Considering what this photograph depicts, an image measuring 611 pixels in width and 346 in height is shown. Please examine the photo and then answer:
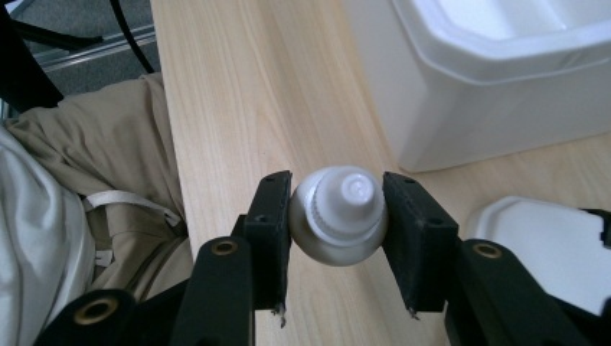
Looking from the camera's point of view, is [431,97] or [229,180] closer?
[431,97]

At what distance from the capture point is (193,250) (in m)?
0.211

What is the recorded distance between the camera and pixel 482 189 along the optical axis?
0.676ft

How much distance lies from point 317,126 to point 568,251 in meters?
0.166

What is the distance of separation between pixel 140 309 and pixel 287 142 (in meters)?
0.180

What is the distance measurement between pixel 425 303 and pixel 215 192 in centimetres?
17.6

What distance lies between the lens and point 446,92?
0.117 m

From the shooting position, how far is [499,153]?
19.9cm

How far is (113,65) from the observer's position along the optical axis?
1.109 m

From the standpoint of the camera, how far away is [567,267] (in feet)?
0.531

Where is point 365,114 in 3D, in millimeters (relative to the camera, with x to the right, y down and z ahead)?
(45, -43, 234)

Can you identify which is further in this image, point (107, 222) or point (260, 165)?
point (107, 222)

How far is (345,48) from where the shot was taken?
25.6 cm

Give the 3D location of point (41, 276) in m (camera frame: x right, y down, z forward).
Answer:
(-0.212, 0.083, 0.250)

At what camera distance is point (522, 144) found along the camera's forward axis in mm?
190

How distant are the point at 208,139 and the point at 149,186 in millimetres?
141

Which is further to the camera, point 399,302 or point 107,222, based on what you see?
point 107,222
